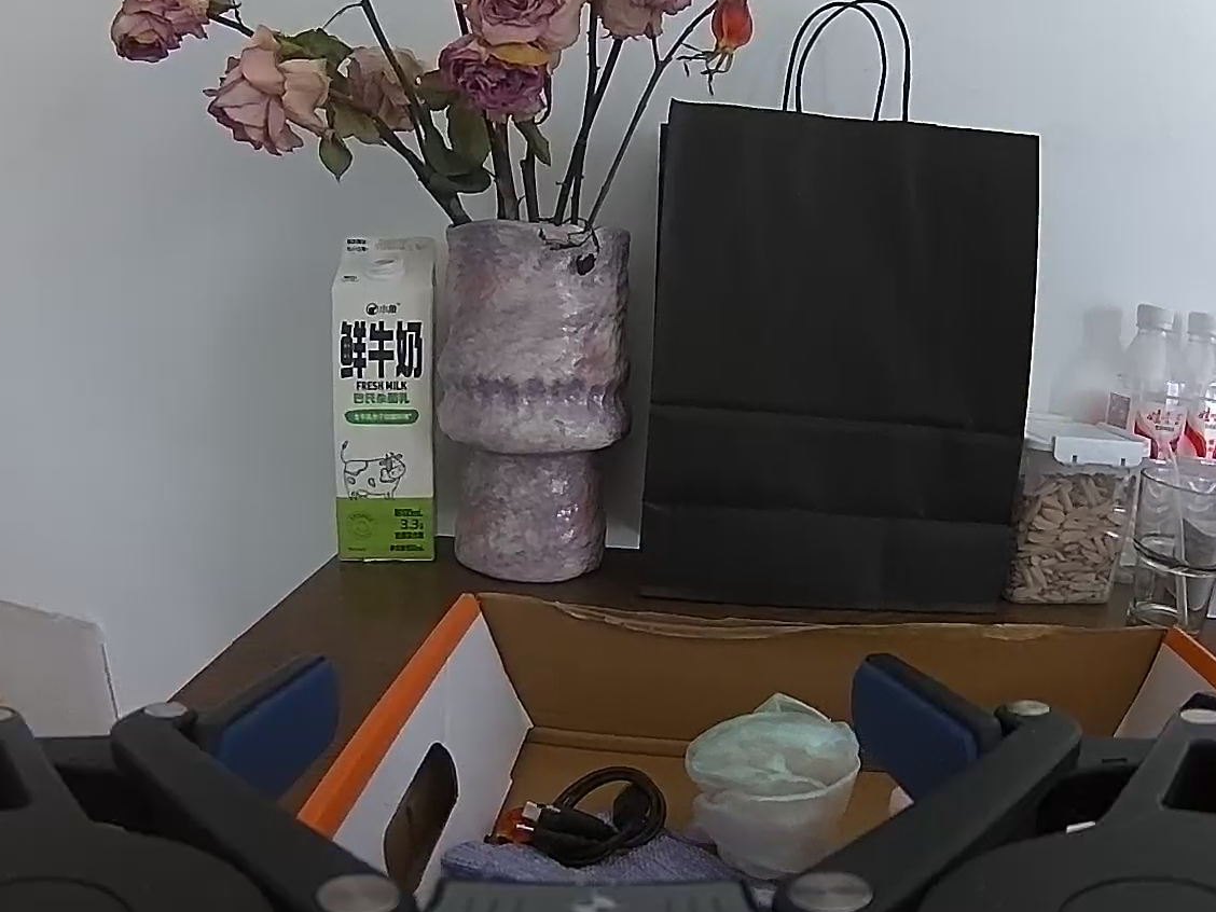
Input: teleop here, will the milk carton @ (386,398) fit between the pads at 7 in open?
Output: Yes
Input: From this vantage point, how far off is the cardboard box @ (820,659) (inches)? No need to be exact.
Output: Roughly 13 in.
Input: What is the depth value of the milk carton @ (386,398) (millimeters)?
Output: The camera is 548 mm from the milk carton @ (386,398).
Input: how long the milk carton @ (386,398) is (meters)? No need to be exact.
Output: Somewhere around 0.23 m.
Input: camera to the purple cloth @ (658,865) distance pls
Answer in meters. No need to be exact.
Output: Roughly 0.26 m from the viewpoint.
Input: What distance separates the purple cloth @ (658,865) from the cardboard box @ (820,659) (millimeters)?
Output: They're about 117 mm apart.
